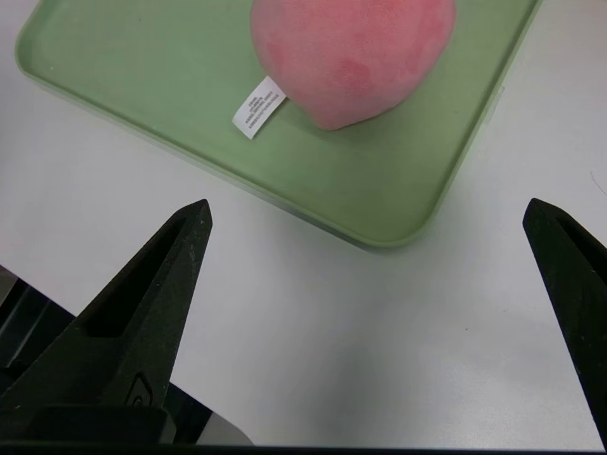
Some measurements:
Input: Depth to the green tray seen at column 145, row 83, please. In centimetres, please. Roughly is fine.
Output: 34 cm.
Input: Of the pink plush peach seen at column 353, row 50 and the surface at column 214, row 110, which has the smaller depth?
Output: The pink plush peach seen at column 353, row 50.
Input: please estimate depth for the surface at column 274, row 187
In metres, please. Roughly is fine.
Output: 0.29 m.
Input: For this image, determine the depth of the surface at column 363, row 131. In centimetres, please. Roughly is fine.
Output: 29 cm.
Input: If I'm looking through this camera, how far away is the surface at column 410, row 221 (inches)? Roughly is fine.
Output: 10 in.
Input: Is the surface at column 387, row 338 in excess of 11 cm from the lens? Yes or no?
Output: Yes.
